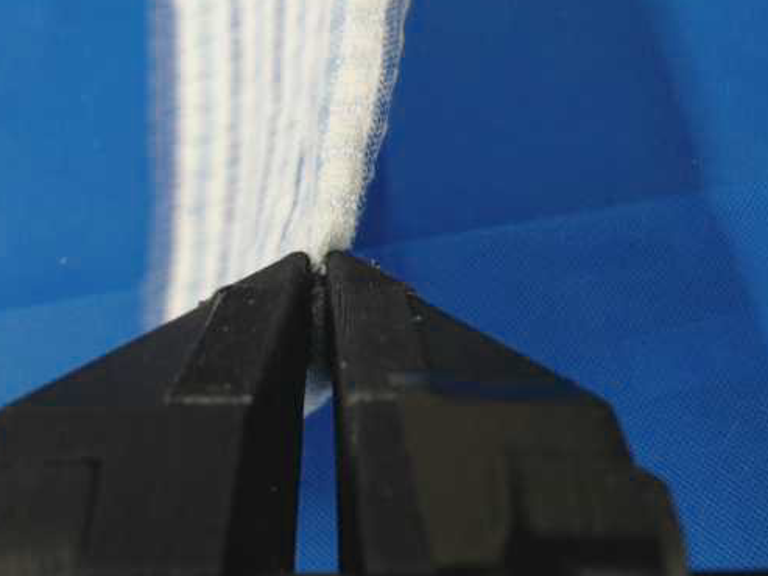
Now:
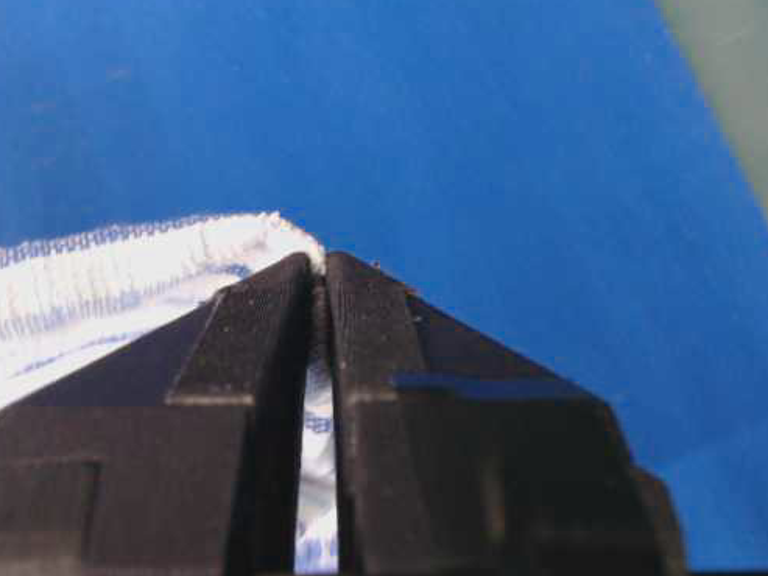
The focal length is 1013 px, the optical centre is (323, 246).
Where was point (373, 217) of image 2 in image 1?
out of view
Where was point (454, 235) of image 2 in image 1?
out of view
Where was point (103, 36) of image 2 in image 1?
out of view
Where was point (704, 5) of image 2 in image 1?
out of view
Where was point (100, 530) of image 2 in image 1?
on the gripper
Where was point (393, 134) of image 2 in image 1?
out of view
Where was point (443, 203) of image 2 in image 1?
out of view
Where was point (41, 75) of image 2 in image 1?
out of view
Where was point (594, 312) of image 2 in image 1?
out of view
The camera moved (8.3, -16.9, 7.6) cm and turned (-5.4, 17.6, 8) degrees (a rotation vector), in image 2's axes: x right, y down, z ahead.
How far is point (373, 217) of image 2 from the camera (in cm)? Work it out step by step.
Same point in image 1: out of view, so can't triangulate
Depth by eye ≈ 28.7 cm
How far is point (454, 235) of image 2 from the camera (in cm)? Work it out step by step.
Same point in image 1: out of view, so can't triangulate
Depth by eye ≈ 28.6 cm
